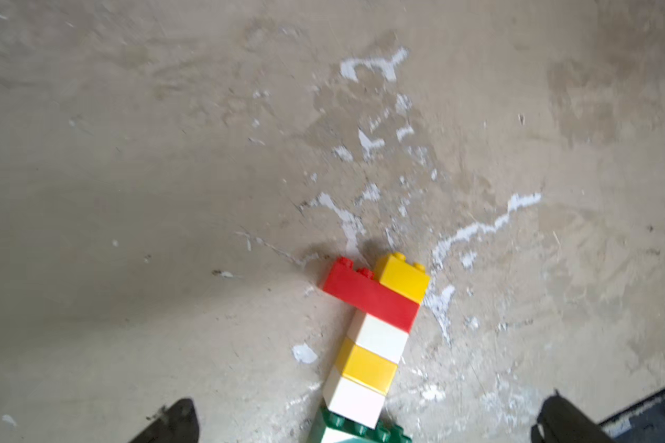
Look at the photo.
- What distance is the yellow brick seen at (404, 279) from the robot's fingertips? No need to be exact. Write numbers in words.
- fourteen centimetres
